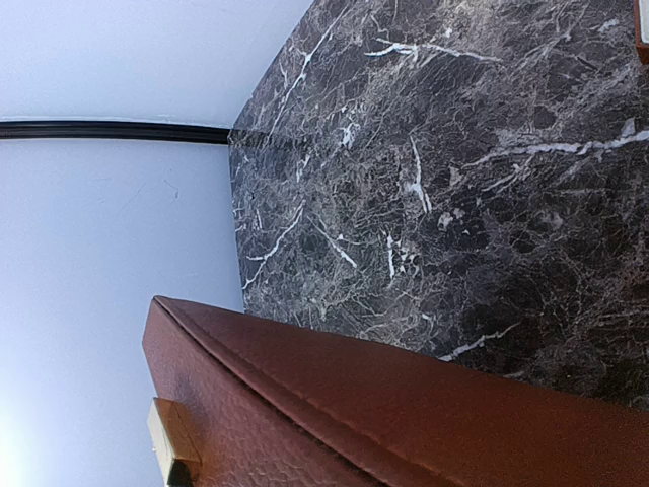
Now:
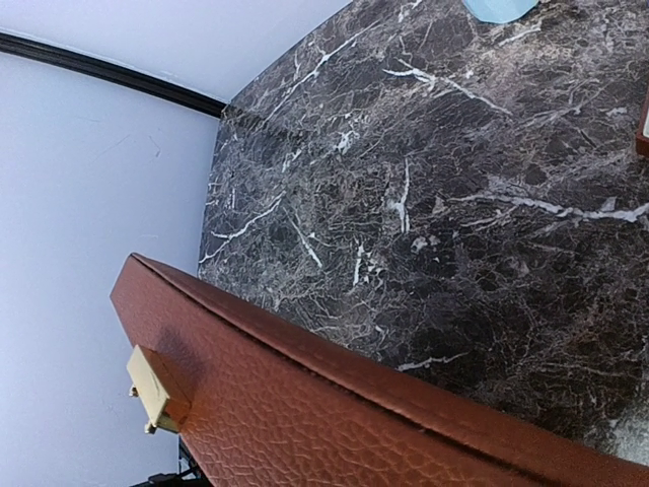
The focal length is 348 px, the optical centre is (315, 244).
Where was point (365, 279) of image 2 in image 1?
[401, 269]
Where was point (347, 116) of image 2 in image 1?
[343, 109]
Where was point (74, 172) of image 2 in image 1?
[100, 233]
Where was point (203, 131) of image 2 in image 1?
[215, 161]
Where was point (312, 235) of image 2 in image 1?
[341, 237]
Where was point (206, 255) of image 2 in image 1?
[247, 280]
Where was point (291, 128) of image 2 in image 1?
[295, 136]
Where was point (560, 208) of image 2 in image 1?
[578, 145]
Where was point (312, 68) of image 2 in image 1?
[299, 72]
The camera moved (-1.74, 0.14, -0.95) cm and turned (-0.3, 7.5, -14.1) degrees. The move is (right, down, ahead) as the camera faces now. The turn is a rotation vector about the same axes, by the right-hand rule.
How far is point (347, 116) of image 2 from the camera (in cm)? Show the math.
Match in image 1: (343, 109)
Lens distortion: too large to triangulate
Estimated depth ~ 38.6 cm
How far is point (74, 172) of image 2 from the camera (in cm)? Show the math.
Match in image 1: (100, 233)
Lens distortion: too large to triangulate
Estimated depth ~ 55.6 cm
